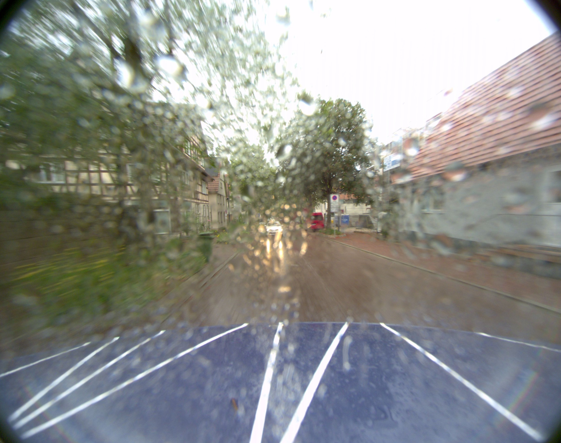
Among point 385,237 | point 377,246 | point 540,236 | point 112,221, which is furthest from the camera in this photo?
point 385,237

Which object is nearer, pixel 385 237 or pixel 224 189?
pixel 385 237

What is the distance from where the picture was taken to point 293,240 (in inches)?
615

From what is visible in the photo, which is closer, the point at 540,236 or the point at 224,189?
the point at 540,236

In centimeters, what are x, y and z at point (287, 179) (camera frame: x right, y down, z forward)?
(58, -404, 1792)

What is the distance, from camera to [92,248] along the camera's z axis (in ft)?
19.2

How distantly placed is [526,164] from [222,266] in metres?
9.19

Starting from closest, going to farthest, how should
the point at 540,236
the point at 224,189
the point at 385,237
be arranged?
the point at 540,236
the point at 385,237
the point at 224,189

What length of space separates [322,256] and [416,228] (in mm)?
4802

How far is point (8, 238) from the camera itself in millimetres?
4117

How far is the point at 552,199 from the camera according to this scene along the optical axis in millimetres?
5689

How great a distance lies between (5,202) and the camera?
3652 millimetres

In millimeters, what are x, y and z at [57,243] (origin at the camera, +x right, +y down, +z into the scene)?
(-5657, 500, 4967)

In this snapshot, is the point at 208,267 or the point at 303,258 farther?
the point at 303,258

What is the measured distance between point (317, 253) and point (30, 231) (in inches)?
359

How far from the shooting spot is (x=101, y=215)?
6115mm

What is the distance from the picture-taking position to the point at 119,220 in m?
6.52

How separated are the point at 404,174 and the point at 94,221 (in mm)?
13742

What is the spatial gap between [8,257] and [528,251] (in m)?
12.0

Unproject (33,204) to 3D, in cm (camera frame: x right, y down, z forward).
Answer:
(-573, -44, 455)

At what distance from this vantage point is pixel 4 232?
404 centimetres

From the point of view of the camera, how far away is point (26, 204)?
4.46 meters

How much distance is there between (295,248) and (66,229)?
908cm
